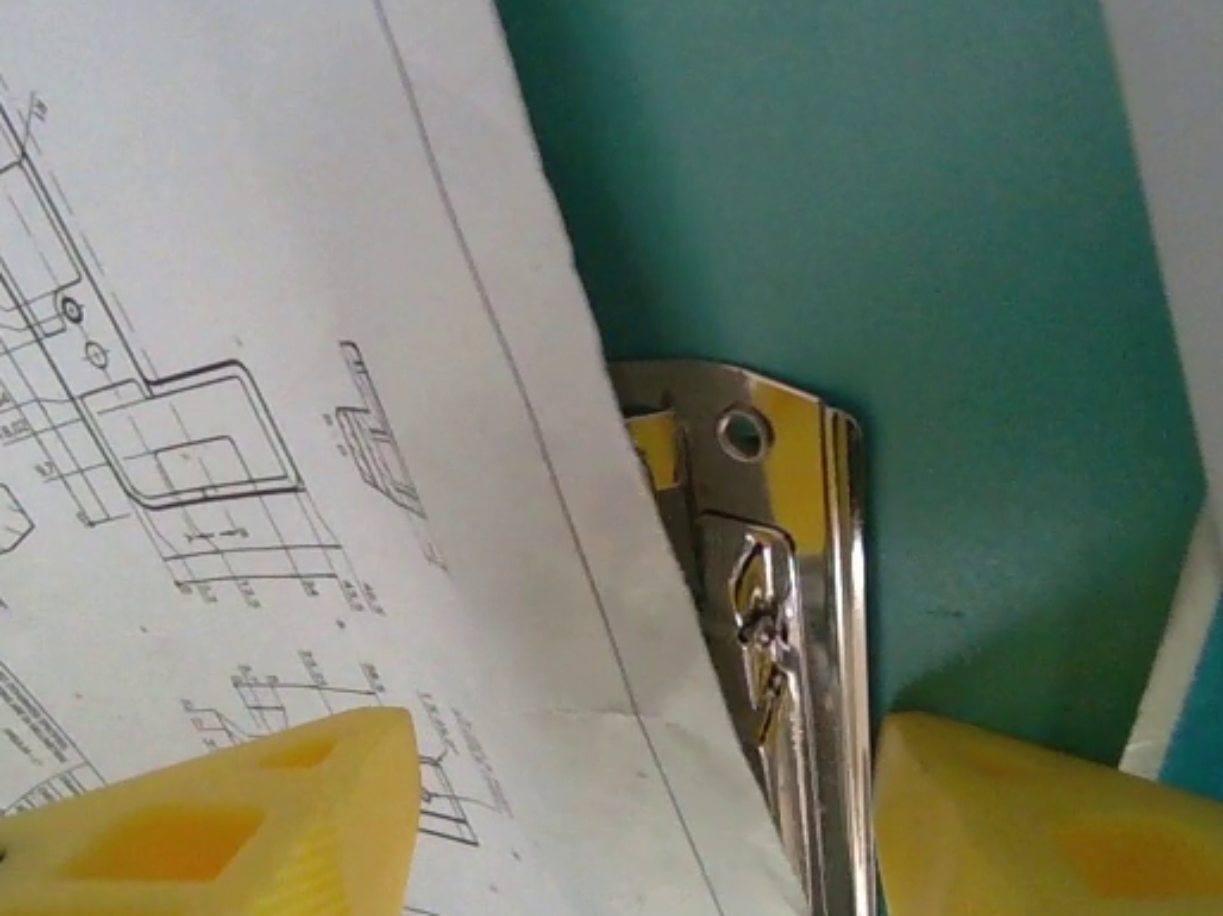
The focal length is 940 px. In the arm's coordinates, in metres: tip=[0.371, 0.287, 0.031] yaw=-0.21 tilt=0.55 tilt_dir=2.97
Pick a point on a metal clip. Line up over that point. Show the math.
Metal clip: pixel (793, 565)
Spot straight below the gripper: (687, 700)
Offset right in the image ≈ 0.010 m
Offset up in the image ≈ 0.022 m
Image right, in the arm's axes = (cos(yaw), sin(yaw)) = (cos(-0.21), sin(-0.21)) = (0.978, -0.208)
Image up, in the arm's axes = (-sin(yaw), cos(yaw)) = (0.208, 0.978)
Move = offset right × image right + offset up × image up = 0.010 × (0.978, -0.208) + 0.022 × (0.208, 0.978) = (0.014, 0.019) m
Target = tip + move = (0.371, 0.287) + (0.014, 0.019) = (0.385, 0.306) m
Distance to move = √(0.014² + 0.019²) = 0.024 m
Already lined up (within 0.02 m)? 0.024 ≥ 0.02, so no
